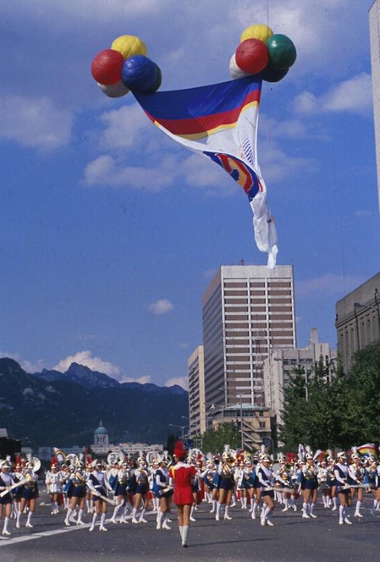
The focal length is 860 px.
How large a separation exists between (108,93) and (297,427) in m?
46.2

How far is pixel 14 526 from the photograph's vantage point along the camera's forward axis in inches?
1008

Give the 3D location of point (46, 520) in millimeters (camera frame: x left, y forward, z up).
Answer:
(4904, 29438, -8193)

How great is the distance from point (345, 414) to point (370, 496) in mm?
14955

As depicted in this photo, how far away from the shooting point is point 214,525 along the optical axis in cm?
2497

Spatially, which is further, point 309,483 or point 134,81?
point 309,483

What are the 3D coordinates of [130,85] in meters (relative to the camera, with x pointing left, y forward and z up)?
(1.34, 19.30, 4.40)

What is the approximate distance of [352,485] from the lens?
2558cm

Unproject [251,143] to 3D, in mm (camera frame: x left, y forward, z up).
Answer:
(-1397, 19594, 3131)

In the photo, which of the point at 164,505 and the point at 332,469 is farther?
the point at 332,469

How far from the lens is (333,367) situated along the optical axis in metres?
71.0

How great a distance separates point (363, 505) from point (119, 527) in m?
14.2

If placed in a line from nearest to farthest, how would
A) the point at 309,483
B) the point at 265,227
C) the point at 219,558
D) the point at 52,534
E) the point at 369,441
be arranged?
the point at 219,558 < the point at 265,227 < the point at 52,534 < the point at 309,483 < the point at 369,441

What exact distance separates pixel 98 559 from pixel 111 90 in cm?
1035

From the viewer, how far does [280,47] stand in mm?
19172

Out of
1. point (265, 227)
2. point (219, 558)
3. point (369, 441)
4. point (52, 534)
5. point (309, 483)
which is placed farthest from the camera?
point (369, 441)

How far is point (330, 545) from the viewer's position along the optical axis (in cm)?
1788

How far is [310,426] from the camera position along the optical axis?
58531mm

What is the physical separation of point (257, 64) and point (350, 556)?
10.6 metres

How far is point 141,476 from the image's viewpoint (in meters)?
27.9

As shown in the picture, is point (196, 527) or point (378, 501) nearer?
point (196, 527)

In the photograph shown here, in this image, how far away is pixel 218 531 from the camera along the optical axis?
22531mm

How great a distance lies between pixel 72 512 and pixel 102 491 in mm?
3711
